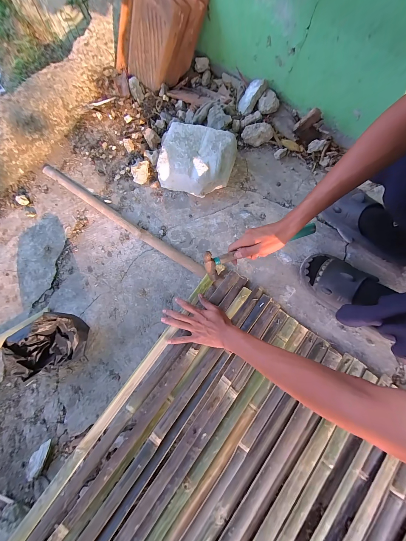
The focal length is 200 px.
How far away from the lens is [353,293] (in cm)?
49.8

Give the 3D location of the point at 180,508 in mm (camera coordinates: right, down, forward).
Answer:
(-49, 512, 436)

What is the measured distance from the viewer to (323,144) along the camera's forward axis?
2.292 feet

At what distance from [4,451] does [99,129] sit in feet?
3.656

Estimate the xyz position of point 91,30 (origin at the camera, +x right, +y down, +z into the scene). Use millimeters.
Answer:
(-459, -984, 832)

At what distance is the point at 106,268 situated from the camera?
2.190ft

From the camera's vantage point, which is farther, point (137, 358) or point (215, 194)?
point (215, 194)

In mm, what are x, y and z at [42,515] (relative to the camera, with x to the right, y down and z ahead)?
(-344, 524, 434)

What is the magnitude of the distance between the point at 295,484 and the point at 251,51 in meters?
1.233

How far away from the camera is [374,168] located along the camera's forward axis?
14.23 inches

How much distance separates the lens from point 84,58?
827mm

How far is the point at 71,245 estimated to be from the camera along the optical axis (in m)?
0.702

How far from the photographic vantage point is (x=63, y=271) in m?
0.680

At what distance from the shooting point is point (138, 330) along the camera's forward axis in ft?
1.933

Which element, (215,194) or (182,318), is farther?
(215,194)

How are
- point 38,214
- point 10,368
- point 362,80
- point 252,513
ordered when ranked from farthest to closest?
1. point 38,214
2. point 362,80
3. point 10,368
4. point 252,513

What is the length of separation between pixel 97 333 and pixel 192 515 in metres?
0.473

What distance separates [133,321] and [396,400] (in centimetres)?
56.2

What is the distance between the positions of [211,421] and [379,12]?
1.011 metres

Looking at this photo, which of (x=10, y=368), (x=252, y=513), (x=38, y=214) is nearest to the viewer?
(x=252, y=513)

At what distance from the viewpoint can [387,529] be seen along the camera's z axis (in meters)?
0.421

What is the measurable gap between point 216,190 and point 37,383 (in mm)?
805

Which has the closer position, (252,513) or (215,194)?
(252,513)
